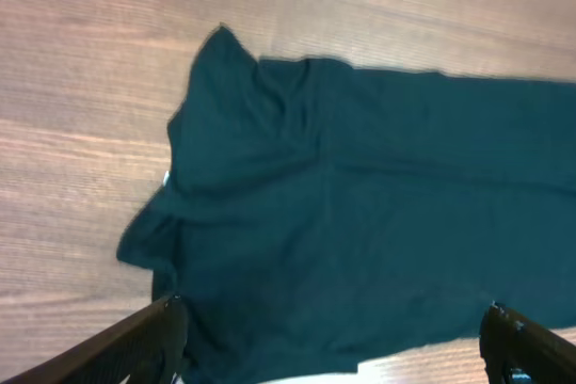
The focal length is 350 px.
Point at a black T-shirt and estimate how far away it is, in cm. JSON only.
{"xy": [381, 198], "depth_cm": 41.7}
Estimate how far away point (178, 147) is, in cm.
36.0
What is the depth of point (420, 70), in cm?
44.1
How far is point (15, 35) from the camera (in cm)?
34.8
